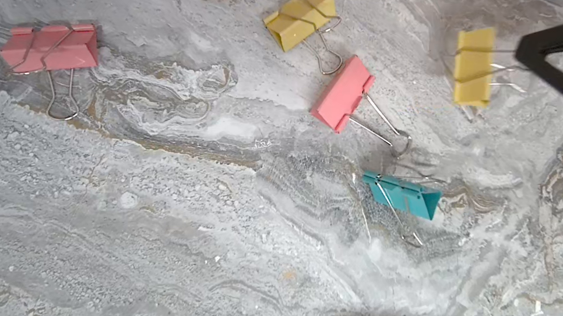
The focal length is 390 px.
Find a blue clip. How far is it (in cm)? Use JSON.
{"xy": [404, 196], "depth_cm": 26.2}
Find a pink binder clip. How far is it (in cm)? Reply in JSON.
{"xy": [342, 97], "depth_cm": 28.7}
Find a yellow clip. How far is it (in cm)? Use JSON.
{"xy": [474, 70], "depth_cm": 29.8}
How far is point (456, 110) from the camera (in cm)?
31.8
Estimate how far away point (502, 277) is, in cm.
30.8
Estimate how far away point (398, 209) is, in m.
0.279
